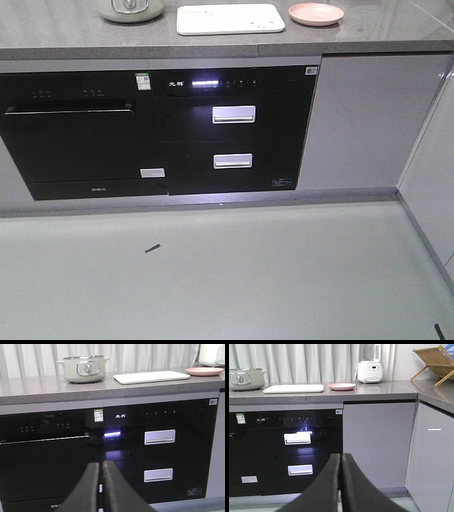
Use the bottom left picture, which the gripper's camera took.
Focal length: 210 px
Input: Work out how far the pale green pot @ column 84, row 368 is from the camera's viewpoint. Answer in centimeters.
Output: Roughly 110.2 cm
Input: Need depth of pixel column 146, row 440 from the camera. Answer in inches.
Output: Roughly 45.0 in
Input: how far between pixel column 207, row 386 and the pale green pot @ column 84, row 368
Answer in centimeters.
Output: Roughly 61.6 cm
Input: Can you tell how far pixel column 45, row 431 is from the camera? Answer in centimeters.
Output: Roughly 103.9 cm
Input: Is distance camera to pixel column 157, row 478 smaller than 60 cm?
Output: No
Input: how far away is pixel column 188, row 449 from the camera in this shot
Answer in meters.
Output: Roughly 1.202 m
